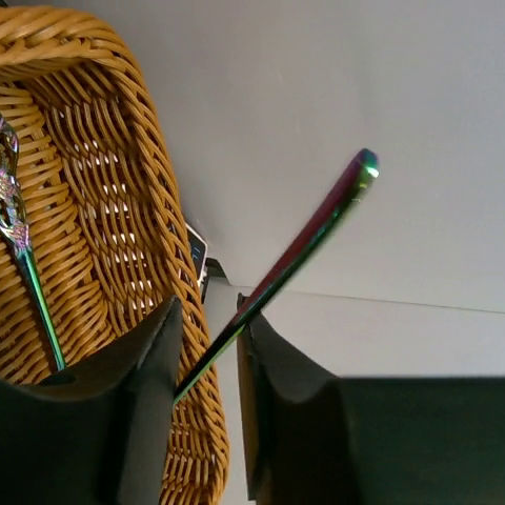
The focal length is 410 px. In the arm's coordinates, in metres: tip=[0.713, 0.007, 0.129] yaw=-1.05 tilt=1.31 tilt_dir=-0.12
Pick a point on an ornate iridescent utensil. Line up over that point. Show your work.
Ornate iridescent utensil: at (4, 200)
Spot straight below the gripper: (21, 293)
Error right in the picture ≈ -0.012 m
Error up in the picture ≈ 0.041 m
Picture right, in the arm's axes = (cos(yaw), sin(yaw)) = (cos(-1.05), sin(-1.05)) = (0.498, -0.867)
Picture up, in the arm's axes = (-sin(yaw), cos(yaw)) = (0.867, 0.498)
Move = error right · picture right + error up · picture up = -0.012 · (0.498, -0.867) + 0.041 · (0.867, 0.498) = (0.030, 0.031) m
Goal = tip + move = (0.713, 0.007) + (0.030, 0.031) = (0.743, 0.038) m
Length of the move = √(0.030² + 0.031²) = 0.043 m
Lined up before moving (within 0.02 m)? 0.043 ≥ 0.02, so no
